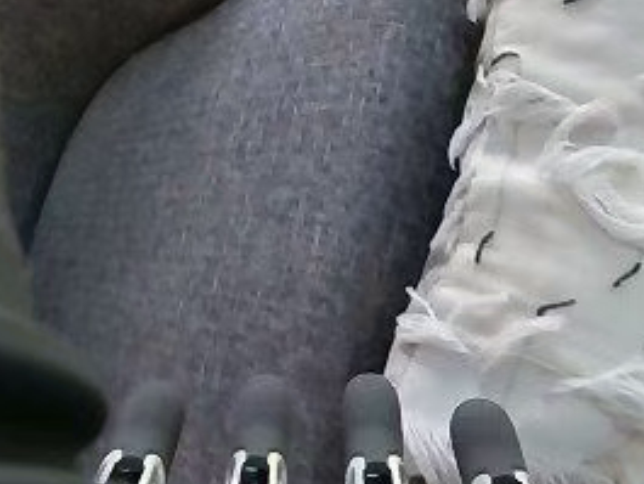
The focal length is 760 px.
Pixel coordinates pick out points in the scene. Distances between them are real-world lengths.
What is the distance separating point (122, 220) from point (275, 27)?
0.775 ft

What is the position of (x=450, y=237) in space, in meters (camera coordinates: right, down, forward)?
(0.080, -0.003, 0.474)

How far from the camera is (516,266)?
1.450ft

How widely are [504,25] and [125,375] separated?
393mm

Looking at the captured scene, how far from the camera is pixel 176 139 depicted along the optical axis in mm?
665

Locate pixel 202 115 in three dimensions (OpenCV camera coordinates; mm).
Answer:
(-104, -109, 641)

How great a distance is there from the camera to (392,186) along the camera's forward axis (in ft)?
1.66

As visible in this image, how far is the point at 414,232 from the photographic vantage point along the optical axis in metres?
0.51

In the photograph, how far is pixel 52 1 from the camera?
2.507 feet

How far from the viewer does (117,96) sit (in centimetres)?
80.6

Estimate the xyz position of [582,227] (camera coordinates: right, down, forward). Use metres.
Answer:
(0.146, -0.008, 0.432)

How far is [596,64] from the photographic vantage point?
46.0 centimetres

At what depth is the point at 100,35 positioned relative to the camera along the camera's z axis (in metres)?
0.80

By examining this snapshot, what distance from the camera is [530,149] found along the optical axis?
18.09 inches

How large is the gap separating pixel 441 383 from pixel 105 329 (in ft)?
1.12
